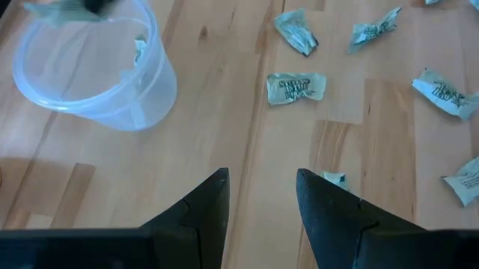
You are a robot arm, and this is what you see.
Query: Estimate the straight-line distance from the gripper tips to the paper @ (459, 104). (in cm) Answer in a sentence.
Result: From the end effector fingertips to the paper @ (459, 104) it is 20.5 centimeters.
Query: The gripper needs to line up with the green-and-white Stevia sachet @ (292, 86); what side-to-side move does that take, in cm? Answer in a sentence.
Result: Compared with the fingertips, the green-and-white Stevia sachet @ (292, 86) sits off to the side by 3.7 centimeters right.
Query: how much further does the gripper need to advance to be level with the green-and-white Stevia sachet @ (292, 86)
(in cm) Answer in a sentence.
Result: Looking down the gripper's axis, the fingertips are behind the green-and-white Stevia sachet @ (292, 86) by 13.6 centimeters.
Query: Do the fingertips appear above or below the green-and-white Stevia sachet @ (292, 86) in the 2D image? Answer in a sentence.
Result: In the 2D image, the fingertips are below the green-and-white Stevia sachet @ (292, 86).
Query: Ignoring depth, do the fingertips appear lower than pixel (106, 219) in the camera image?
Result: No.
